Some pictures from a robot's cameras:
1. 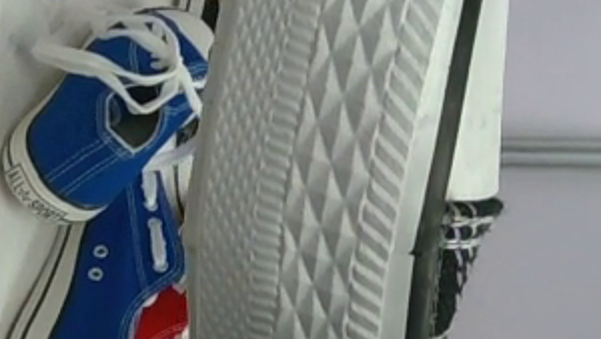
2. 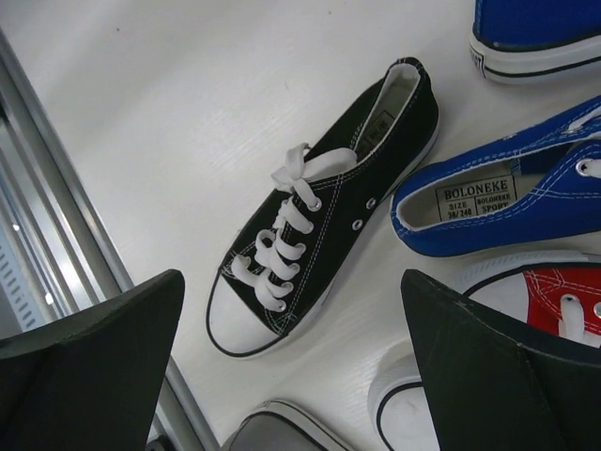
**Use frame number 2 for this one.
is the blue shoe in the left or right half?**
right

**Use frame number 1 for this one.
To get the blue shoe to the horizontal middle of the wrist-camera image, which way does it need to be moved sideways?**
right

